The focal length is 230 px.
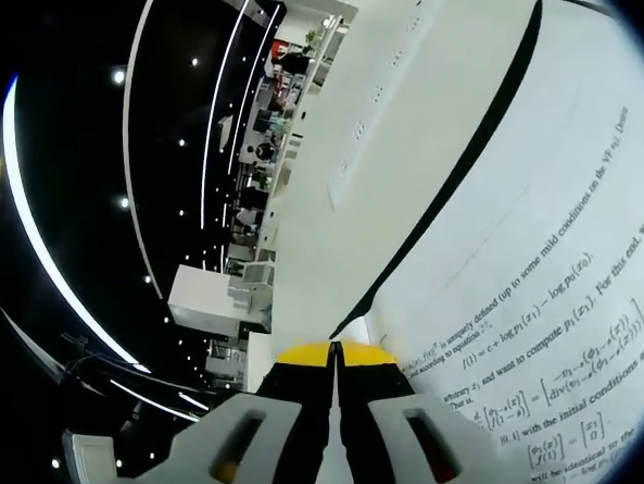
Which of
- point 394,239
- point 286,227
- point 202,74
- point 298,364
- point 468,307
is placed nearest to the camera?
point 468,307

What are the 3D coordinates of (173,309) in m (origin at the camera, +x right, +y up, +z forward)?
(-2.939, -1.316, 3.689)

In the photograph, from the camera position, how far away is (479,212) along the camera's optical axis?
65mm

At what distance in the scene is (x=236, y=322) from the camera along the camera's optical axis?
3.856 metres

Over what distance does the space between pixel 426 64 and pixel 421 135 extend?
0.221 feet

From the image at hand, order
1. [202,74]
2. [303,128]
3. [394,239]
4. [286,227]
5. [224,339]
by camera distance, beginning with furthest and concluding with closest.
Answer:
[224,339], [202,74], [303,128], [286,227], [394,239]

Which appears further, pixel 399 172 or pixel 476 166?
pixel 399 172

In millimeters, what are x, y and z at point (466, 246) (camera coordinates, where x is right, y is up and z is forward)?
(50, -2, 68)

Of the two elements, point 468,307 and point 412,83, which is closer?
point 468,307

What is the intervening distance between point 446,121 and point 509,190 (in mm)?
69

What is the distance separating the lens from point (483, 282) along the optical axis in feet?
0.191

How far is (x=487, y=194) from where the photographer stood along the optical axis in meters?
0.063

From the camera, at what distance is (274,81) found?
3.863 m

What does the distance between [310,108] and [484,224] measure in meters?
2.145

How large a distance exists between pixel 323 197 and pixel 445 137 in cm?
23.8

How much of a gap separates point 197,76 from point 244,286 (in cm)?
382.0

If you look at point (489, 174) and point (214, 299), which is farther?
point (214, 299)

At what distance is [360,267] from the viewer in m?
0.174

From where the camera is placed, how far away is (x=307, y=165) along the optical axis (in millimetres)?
529

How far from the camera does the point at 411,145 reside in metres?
0.133

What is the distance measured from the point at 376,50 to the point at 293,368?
0.353m

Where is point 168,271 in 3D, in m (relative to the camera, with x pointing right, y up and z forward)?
(-3.072, -0.583, 3.832)

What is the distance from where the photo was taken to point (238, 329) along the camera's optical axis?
4.005 m
